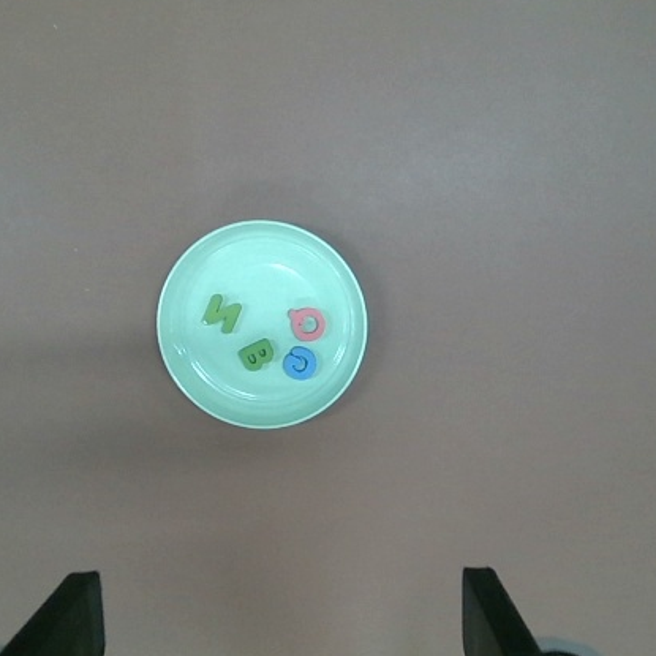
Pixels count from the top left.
Ignore everything else; how wide is the pale mint green plate near (248, 271)? Approximately 19.8cm.
the depth at the pale mint green plate near (248, 271)? Approximately 58.8cm.
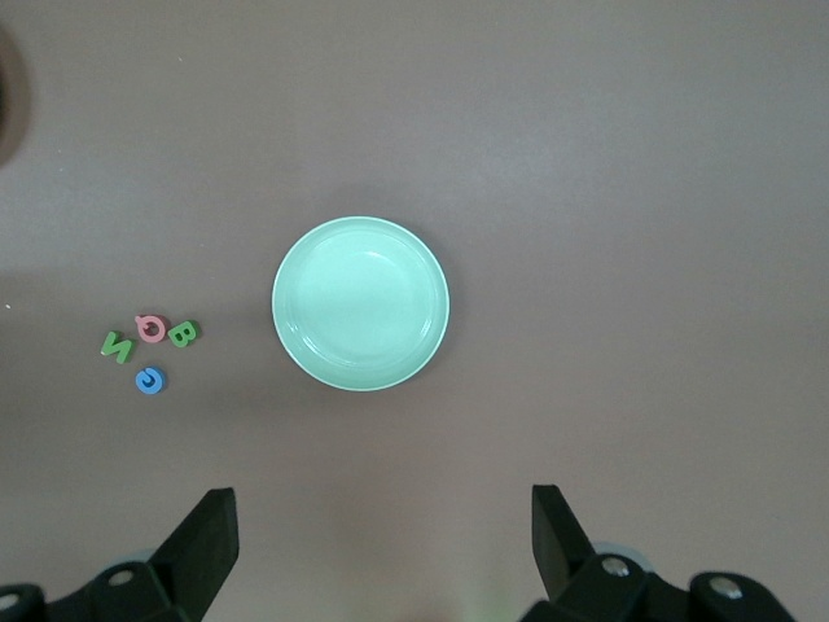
Ignore everything else; how wide is the mint plate near (360, 305)? Approximately 19.9cm.
the depth at the mint plate near (360, 305)? Approximately 58.3cm.
